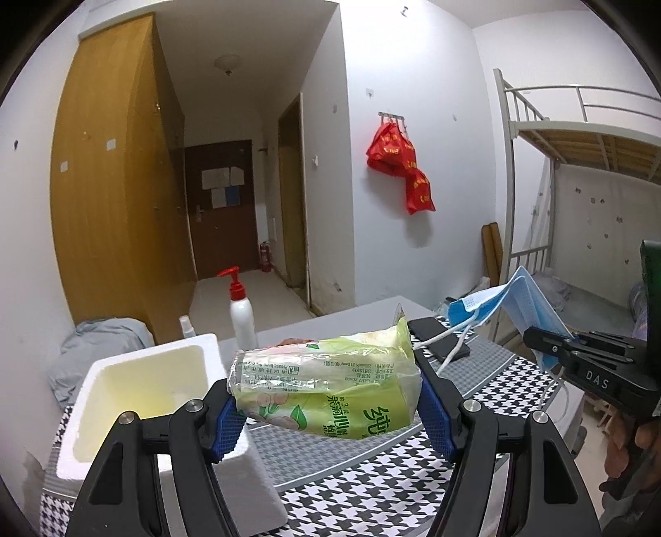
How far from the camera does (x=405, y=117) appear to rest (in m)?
1.355

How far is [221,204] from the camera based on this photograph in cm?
336.9

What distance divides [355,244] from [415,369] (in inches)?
56.11

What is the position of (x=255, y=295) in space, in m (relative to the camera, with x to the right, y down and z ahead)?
(-0.900, 0.095, 2.884)

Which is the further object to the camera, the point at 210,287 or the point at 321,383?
the point at 210,287

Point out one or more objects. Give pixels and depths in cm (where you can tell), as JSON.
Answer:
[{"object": "green tissue pack", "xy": [326, 388], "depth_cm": 8.3}, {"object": "small clear bottle", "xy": [187, 326]}, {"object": "white foam box", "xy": [145, 397], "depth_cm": 21.9}]

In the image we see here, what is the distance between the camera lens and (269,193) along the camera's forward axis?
3285mm

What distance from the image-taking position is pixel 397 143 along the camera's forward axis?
126.7 centimetres

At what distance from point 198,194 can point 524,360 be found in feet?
12.901

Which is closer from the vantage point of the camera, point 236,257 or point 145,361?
point 145,361

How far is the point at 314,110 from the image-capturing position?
159.2cm

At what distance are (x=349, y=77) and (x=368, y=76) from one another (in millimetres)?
143

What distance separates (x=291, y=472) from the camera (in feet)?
0.818

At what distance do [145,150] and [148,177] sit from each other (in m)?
0.206

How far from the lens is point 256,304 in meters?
2.656

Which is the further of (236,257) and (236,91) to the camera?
(236,257)

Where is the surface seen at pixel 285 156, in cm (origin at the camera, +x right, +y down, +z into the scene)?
(-52.0, -144.8, 252.6)

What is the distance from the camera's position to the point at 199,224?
331.1 cm
